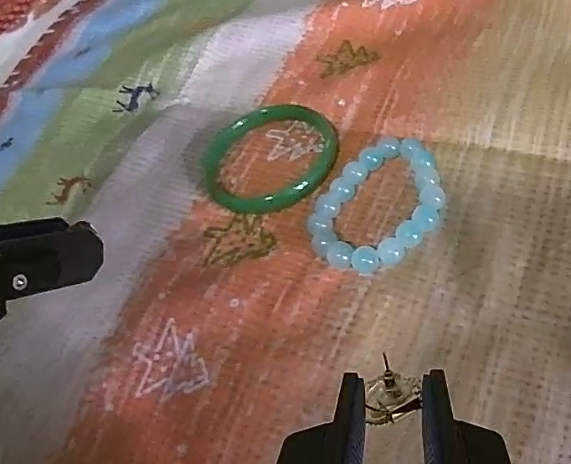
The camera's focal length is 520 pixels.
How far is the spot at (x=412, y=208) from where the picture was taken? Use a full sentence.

From the viewpoint of this photo, the spot at (x=412, y=208) is 22.7 centimeters away.

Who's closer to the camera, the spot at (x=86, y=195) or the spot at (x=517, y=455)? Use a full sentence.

Of the spot at (x=86, y=195) and the spot at (x=517, y=455), the lower depth value goes to the spot at (x=517, y=455).

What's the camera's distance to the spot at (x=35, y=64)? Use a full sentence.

The distance from the camera to the spot at (x=35, y=64) is 47.1 centimeters.

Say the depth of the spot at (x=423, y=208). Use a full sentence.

Measured from the camera, the spot at (x=423, y=208) is 22.4 centimeters away.

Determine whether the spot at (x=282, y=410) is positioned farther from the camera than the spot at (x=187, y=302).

no

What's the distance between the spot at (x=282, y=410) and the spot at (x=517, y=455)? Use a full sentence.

From the spot at (x=282, y=410) to the spot at (x=517, y=455) it is 9.1 centimeters.

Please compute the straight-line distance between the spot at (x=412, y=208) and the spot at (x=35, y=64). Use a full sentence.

The 3D distance between the spot at (x=412, y=208) and the spot at (x=35, y=64) comes to 43.6 centimeters.

